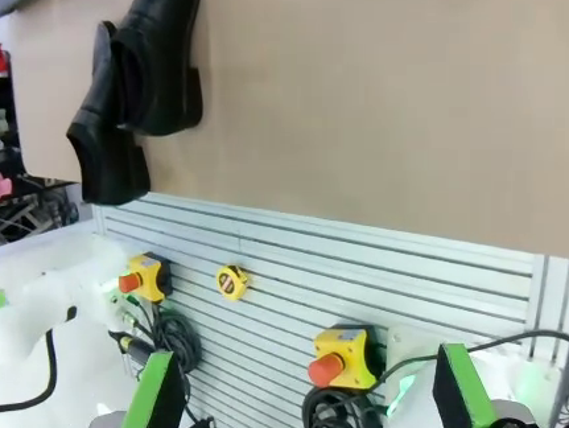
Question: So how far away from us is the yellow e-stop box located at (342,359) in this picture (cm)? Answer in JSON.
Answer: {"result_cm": 63.9}

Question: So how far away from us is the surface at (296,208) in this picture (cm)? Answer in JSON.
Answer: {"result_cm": 53.1}

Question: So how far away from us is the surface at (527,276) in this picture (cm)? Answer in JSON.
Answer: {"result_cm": 50.6}

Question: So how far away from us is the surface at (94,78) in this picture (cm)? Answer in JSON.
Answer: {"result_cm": 63.9}

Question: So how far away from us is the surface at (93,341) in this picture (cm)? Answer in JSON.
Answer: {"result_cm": 210.7}

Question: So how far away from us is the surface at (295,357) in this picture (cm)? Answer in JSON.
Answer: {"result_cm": 79.9}

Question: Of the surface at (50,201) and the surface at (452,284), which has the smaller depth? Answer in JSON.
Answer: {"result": "surface at (452,284)"}

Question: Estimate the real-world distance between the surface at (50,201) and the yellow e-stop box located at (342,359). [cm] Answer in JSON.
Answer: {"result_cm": 305.7}

